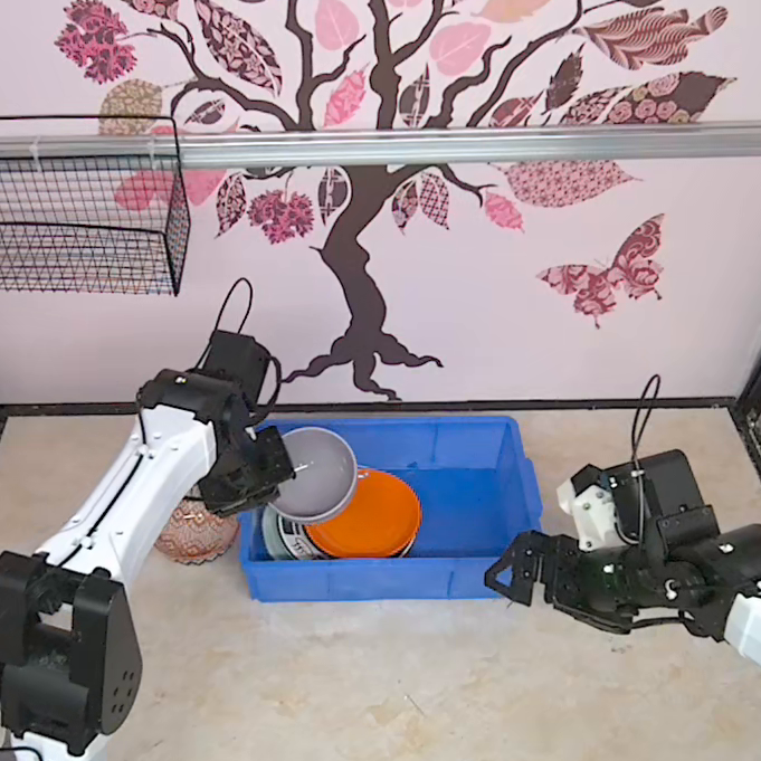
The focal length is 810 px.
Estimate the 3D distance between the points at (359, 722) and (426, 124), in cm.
69.6
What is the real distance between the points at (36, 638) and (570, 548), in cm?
45.8
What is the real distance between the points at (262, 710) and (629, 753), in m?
0.414
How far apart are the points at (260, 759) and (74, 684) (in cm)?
40.2
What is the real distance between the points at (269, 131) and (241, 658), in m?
0.620
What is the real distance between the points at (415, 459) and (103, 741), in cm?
66.2
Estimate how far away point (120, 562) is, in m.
0.564
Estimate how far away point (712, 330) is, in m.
1.205
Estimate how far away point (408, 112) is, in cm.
93.0
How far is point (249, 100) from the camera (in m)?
0.914
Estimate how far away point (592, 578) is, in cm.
71.5
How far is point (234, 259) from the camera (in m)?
1.080
